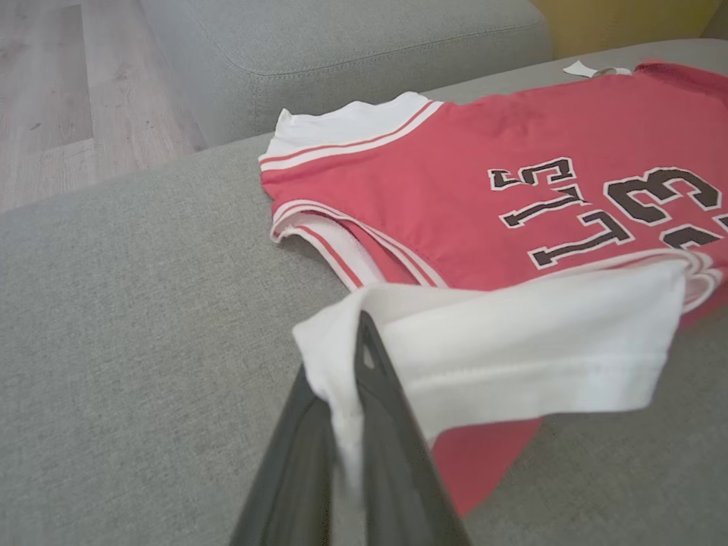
What is the depth value of the spot at <287, 130> (inches)? -> 12.3 inches
Taking 35 inches as the threshold, is the spot at <586, 61> beyond it from the camera? Reply YES or NO. -> NO
How far is it from the spot at <287, 130> over to the spot at <100, 470> (inches)? -> 10.6 inches
Distance of the spot at <456, 28> from camera < 10 inches? Reply YES or NO. -> NO
Taking the spot at <324, 431> as the closer one, how much farther is the spot at <108, 87> (inches)? -> 40.7 inches
Would you say the spot at <466, 192> lies more than 20 inches from where the camera is? Reply YES or NO. -> NO
Tell me the distance between the camera and the spot at <100, 470>. In inches, please. -> 5.6 inches
